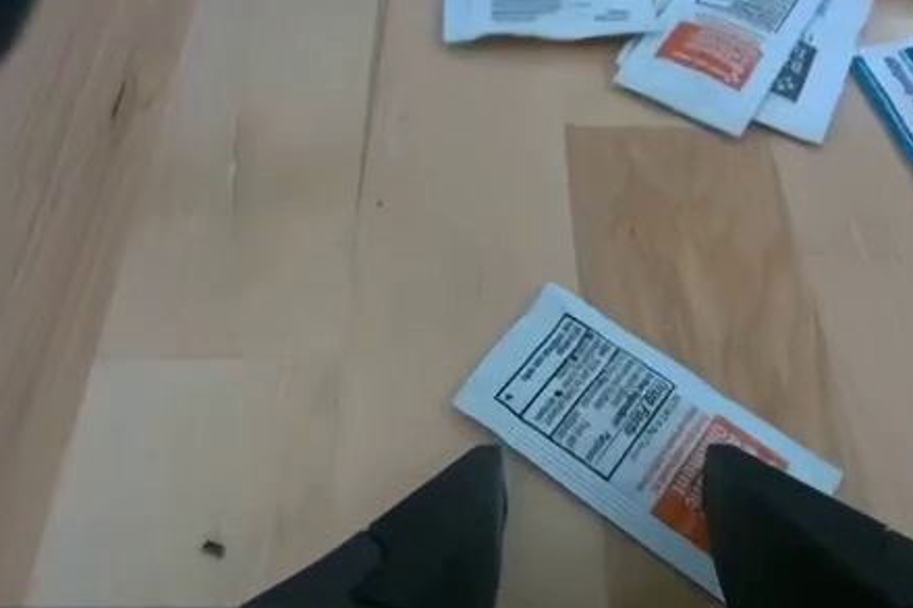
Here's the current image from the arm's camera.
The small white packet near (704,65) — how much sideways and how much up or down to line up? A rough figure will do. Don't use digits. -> One inch to the right, then three inches up
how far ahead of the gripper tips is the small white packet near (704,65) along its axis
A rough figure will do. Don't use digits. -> Three inches
